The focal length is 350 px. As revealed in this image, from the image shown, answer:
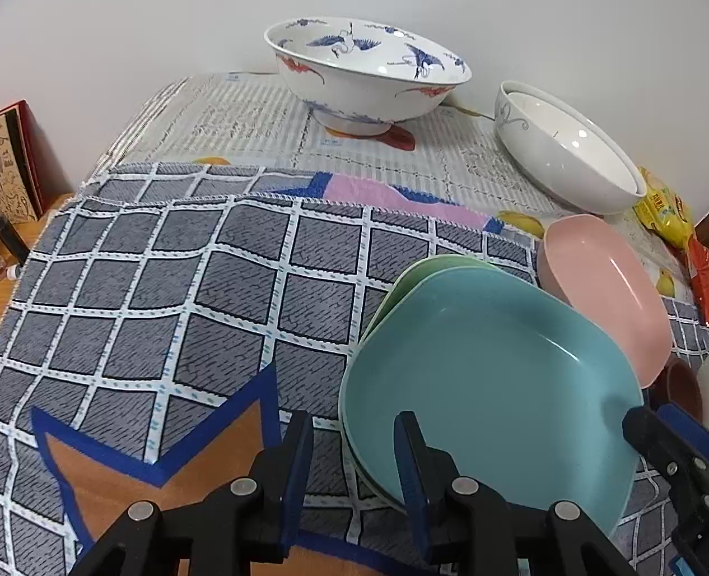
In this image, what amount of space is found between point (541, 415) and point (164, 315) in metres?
0.195

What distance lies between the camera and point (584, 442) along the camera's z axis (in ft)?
0.451

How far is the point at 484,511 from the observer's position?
60mm

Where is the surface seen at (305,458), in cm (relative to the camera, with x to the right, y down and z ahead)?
(-1.4, 4.9, 9.1)

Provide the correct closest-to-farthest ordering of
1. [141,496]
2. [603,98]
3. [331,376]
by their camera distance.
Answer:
1. [141,496]
2. [331,376]
3. [603,98]

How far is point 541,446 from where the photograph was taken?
0.461ft

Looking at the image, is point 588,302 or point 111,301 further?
point 588,302

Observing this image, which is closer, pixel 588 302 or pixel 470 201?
pixel 588 302

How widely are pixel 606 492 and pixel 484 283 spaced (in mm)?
128

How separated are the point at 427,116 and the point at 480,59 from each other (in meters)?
0.113

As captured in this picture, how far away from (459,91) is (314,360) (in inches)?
15.03

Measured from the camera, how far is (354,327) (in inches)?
6.98

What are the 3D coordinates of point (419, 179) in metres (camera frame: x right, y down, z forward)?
(0.052, -0.090, 0.269)

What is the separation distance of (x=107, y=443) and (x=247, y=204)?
0.495 feet

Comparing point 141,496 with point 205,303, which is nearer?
point 141,496

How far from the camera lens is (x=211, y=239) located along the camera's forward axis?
178 millimetres

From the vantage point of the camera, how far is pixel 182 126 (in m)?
0.263

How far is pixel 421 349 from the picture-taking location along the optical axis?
0.524 feet

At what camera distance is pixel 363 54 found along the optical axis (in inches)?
12.41

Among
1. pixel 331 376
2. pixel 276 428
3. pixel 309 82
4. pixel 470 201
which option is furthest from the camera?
pixel 470 201

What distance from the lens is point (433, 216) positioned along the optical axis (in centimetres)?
22.5

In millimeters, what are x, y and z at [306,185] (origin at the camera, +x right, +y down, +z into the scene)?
(-31, -67, 218)

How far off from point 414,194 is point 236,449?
7.70 inches
